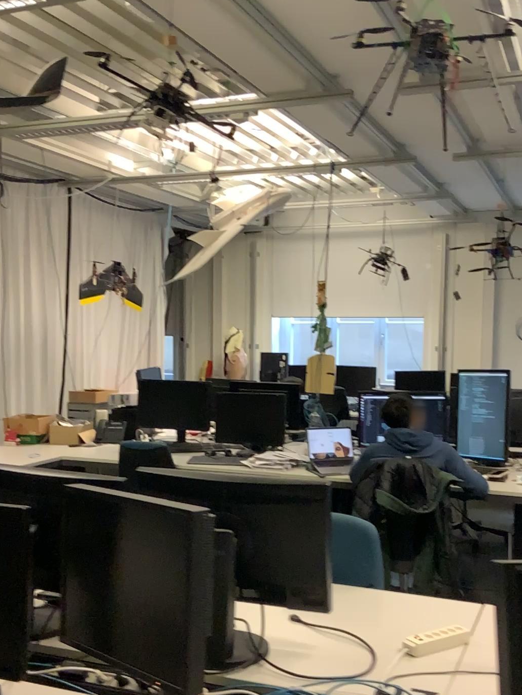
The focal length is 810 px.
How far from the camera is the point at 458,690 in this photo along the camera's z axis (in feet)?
6.13

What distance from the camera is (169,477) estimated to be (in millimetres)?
2248

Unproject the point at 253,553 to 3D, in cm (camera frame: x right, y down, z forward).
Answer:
(-2, 54, 209)

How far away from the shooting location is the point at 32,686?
6.19 feet

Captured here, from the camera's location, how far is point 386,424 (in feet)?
14.5

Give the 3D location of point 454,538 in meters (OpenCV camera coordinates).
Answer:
(1.09, 1.08, 4.49)

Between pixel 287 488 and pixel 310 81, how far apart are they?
106 inches

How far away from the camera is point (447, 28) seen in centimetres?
245

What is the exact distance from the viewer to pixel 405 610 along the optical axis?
2378 millimetres

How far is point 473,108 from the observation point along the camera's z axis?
14.5ft

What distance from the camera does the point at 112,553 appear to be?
1629 millimetres

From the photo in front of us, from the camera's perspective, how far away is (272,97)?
14.3 ft

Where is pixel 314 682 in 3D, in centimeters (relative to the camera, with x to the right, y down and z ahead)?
(13, 81, 191)
